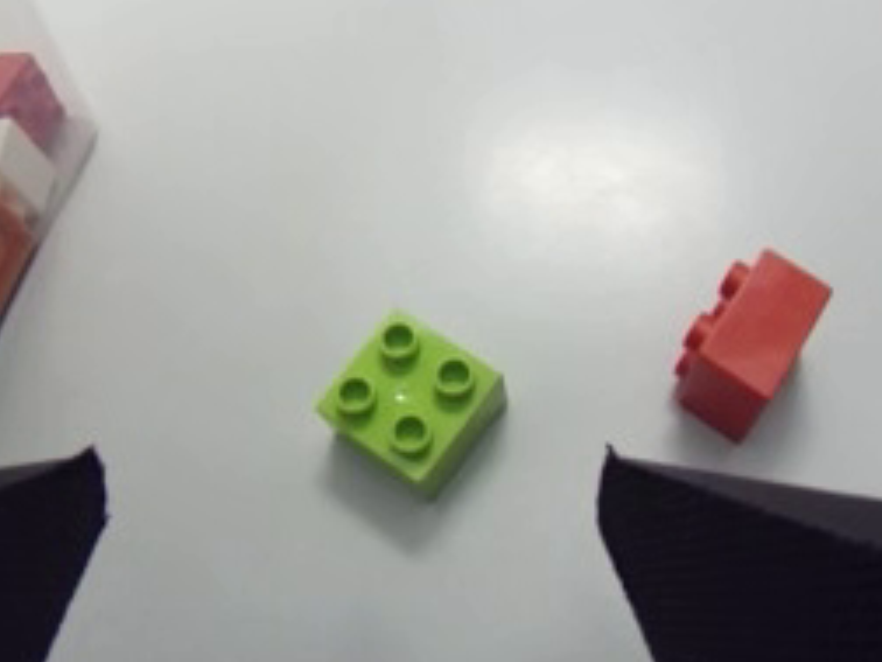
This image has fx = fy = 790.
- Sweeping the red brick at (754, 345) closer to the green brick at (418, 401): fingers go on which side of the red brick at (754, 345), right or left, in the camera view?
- Right
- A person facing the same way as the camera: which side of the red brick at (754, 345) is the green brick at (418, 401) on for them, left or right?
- Left
